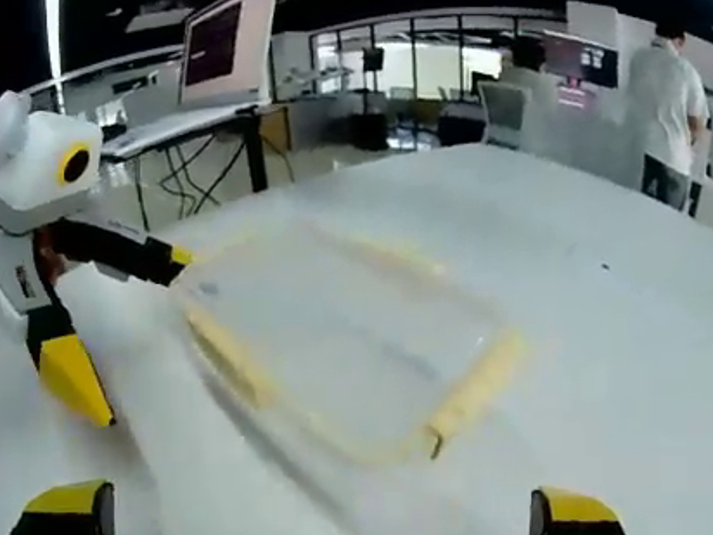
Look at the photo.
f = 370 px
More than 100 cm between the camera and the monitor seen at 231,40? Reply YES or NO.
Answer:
NO.
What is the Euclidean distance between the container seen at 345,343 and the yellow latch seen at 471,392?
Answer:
Roughly 14.3 cm.
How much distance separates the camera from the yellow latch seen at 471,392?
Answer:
Roughly 12.2 cm.
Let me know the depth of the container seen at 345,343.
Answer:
Roughly 25.5 cm.
